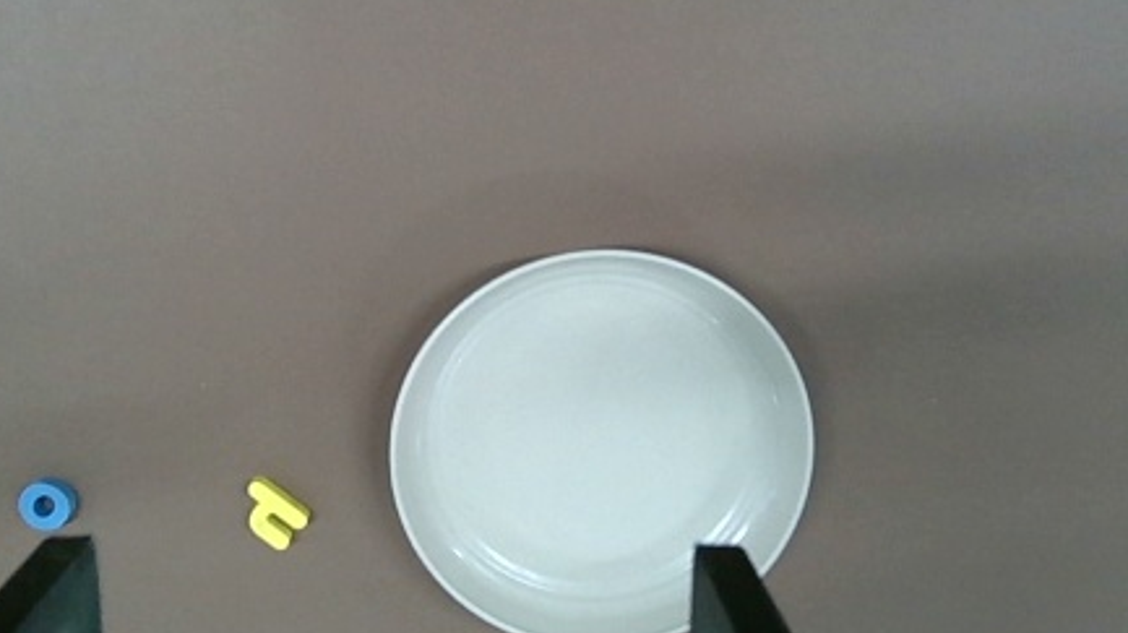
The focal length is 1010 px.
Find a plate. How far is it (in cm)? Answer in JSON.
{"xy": [605, 415], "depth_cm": 48.8}
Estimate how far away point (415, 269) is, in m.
0.479
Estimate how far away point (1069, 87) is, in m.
0.465
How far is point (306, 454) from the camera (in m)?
0.494
